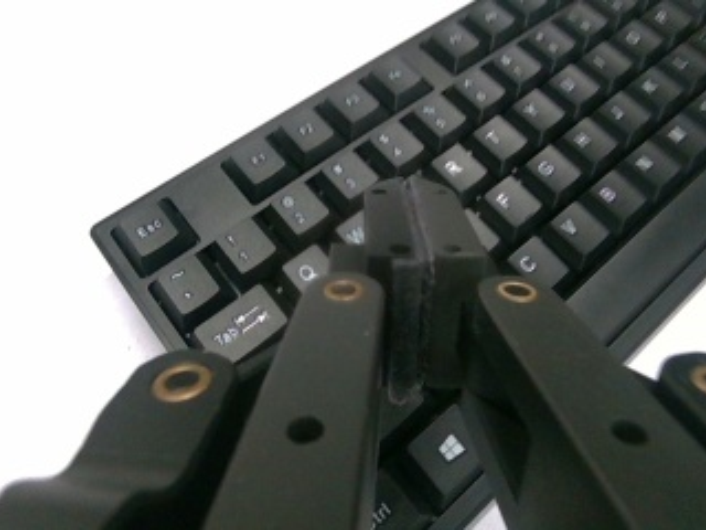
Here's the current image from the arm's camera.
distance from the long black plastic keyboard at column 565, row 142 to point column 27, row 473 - 186 mm.
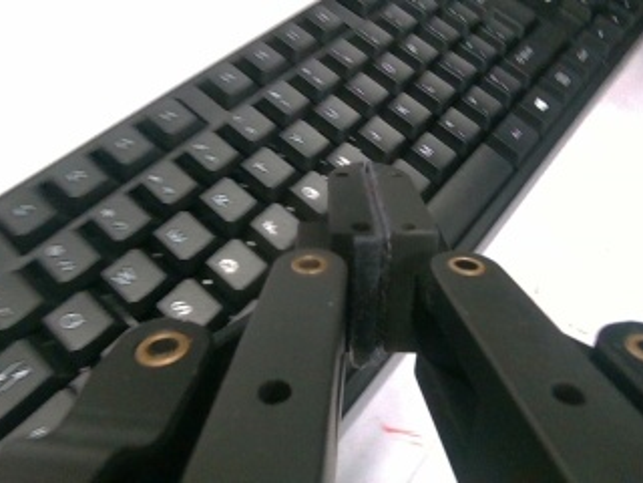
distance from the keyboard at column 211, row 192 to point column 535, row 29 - 183 mm.
